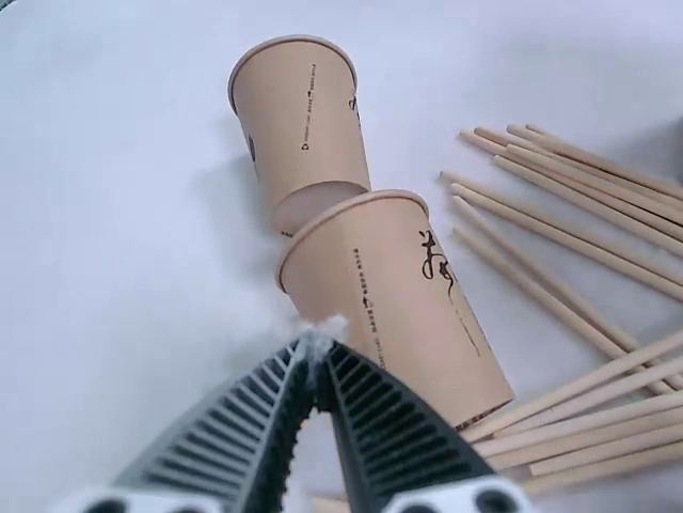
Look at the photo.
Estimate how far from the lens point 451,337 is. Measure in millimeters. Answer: 163
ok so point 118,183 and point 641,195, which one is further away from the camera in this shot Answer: point 118,183
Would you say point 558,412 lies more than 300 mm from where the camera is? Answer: no
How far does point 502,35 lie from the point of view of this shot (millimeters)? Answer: 325
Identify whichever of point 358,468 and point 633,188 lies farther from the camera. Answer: point 633,188
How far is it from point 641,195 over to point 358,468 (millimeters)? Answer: 219
